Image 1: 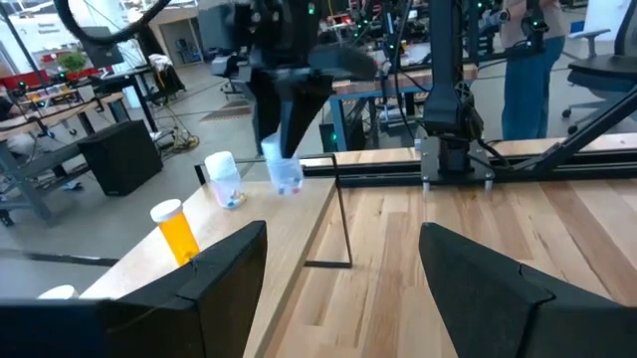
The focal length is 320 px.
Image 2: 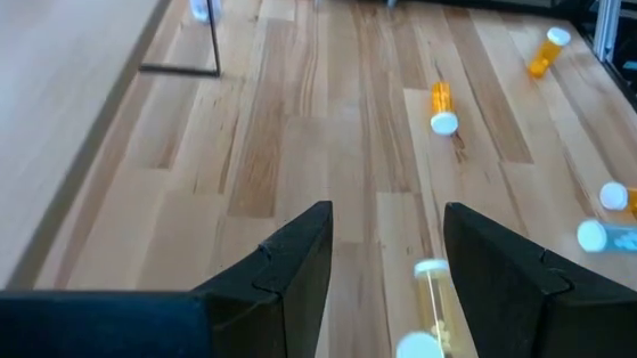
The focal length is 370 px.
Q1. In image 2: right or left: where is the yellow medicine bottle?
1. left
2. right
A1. 2

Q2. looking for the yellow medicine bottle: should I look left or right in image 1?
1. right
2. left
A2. 2

